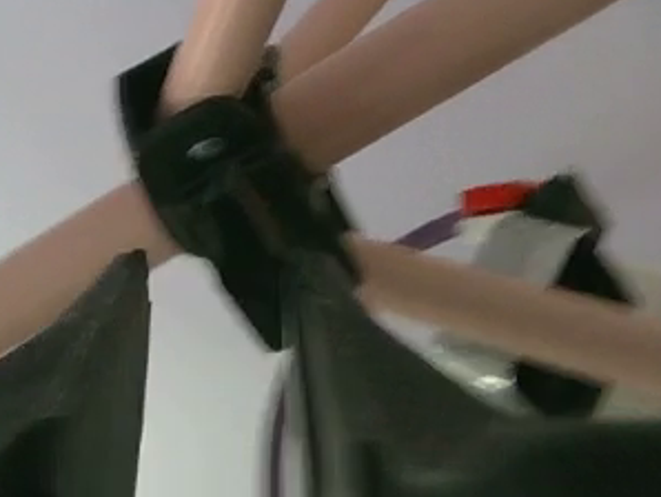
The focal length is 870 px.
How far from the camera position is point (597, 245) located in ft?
0.702

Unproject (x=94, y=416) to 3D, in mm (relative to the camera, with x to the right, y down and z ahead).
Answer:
(-25, 17, 91)

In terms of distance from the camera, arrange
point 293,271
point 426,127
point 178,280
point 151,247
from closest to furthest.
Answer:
point 293,271
point 151,247
point 426,127
point 178,280

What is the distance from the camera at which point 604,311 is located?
0.537 ft

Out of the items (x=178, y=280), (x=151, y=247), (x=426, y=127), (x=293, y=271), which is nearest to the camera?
(x=293, y=271)

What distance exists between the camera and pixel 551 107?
742 millimetres

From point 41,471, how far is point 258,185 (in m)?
0.090

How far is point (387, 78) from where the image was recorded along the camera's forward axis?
16.1cm

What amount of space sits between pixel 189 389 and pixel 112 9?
37.1cm

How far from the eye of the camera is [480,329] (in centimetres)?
16.5

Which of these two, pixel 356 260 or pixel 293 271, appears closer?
pixel 293 271

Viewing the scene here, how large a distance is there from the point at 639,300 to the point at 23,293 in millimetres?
150

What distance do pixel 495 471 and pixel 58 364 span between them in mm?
68

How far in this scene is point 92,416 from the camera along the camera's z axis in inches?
3.53

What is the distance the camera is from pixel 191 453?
0.849m

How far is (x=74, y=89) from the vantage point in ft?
2.710

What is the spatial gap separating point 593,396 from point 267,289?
0.312ft

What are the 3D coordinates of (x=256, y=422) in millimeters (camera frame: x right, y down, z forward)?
(-71, 161, 832)

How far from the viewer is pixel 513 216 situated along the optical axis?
8.58 inches

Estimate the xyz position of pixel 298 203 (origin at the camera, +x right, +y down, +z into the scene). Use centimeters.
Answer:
(-0.6, -0.8, 15.6)

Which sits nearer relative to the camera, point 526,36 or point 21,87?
point 526,36

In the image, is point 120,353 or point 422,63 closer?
point 120,353

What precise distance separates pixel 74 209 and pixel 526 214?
70.1 cm
